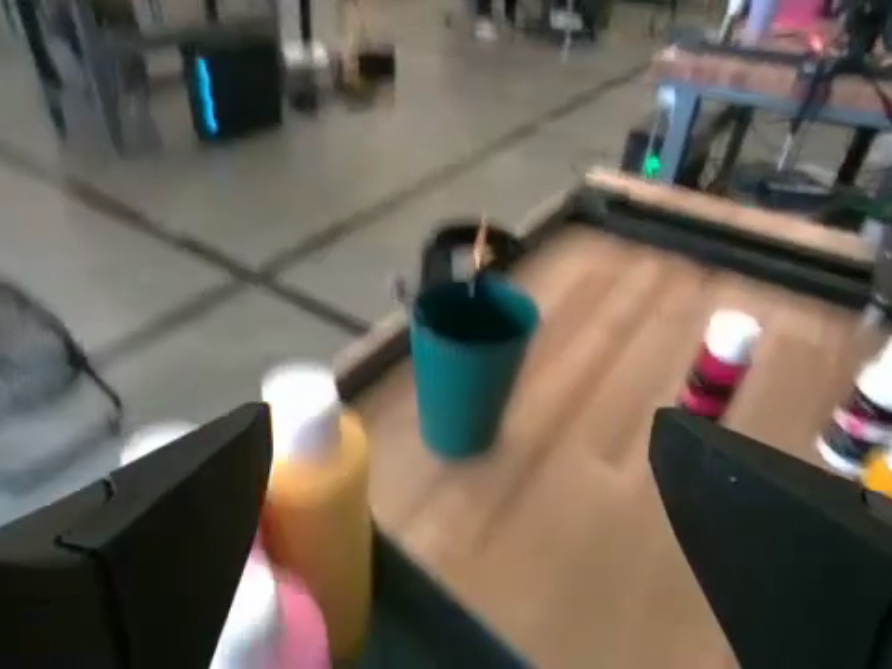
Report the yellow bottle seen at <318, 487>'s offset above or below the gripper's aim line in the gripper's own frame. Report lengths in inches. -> 2.8in down.
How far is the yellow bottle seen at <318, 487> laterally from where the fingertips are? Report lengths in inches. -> 1.7in left.
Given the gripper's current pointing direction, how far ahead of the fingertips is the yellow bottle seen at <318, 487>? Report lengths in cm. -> 9.2cm.
